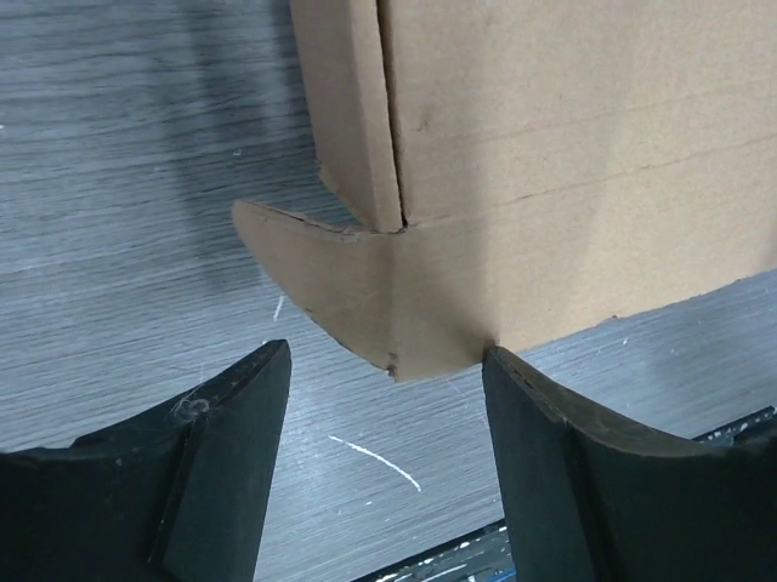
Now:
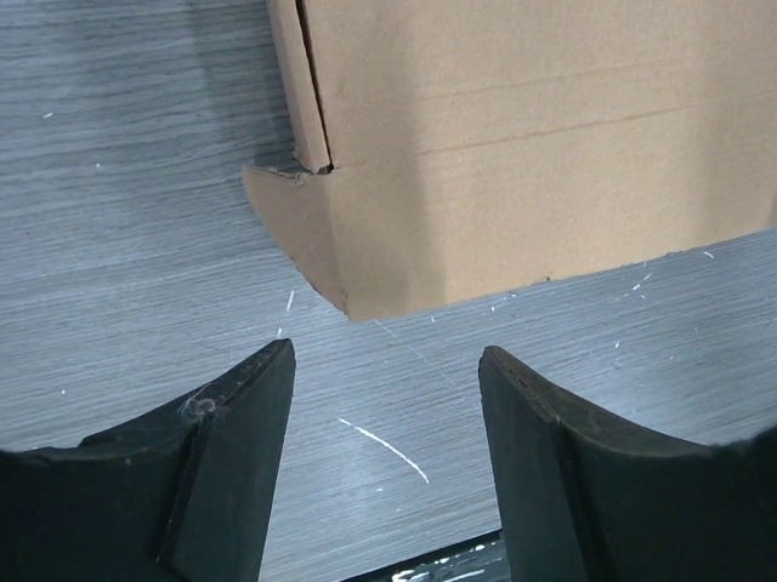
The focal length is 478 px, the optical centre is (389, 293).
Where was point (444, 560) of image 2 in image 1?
[429, 561]
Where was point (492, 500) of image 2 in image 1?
[483, 500]
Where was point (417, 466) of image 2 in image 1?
[410, 476]
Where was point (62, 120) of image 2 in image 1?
out of view
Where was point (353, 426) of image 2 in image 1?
[345, 442]
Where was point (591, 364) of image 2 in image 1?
[598, 362]
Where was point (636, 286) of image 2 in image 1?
hidden
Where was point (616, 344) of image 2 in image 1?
[624, 341]
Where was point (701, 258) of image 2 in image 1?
hidden
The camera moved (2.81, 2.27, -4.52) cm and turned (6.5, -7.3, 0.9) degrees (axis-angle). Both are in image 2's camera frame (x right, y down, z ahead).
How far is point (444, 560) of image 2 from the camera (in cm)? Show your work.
Same point in image 1: (429, 561)
Lens distortion: small
With the camera's turn undone = (429, 561) rotated by (-6.5, 7.3, -0.9) degrees = (502, 643)
Disparity in y = 643 - 560 = 83 px
Pixels from centre = 643 - 293 = 350 px
Depth = (focal length × move down - pixels from centre × move ahead) / disparity = (478 × 2.27 - 350 × (-4.52)) / 83 = (1085.06 - (-1582)) / 83 = 2667.06 / 83 = 32.1 cm
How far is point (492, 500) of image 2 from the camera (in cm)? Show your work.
Same point in image 1: (483, 500)
Lens distortion: small
With the camera's turn undone = (483, 500) rotated by (-6.5, 7.3, -0.9) degrees = (560, 575)
Disparity in y = 575 - 500 = 75 px
Pixels from centre = 575 - 293 = 282 px
Depth = (focal length × move down - pixels from centre × move ahead) / disparity = (478 × 2.27 - 282 × (-4.52)) / 75 = (1085.06 - (-1274.64)) / 75 = 2359.7 / 75 = 31.5 cm
